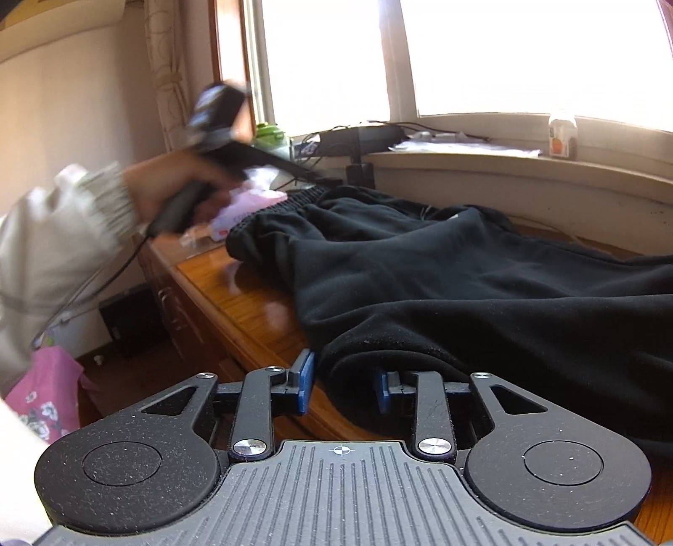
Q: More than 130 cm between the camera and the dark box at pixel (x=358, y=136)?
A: no
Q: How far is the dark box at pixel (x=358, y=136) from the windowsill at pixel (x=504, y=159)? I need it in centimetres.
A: about 28.6 cm
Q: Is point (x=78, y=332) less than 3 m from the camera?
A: yes
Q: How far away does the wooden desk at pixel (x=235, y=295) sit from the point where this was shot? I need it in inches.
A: about 15.2 in
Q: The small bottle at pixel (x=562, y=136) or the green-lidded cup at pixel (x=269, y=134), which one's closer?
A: the small bottle
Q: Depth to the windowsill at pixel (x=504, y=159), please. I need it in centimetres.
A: about 40.2 cm
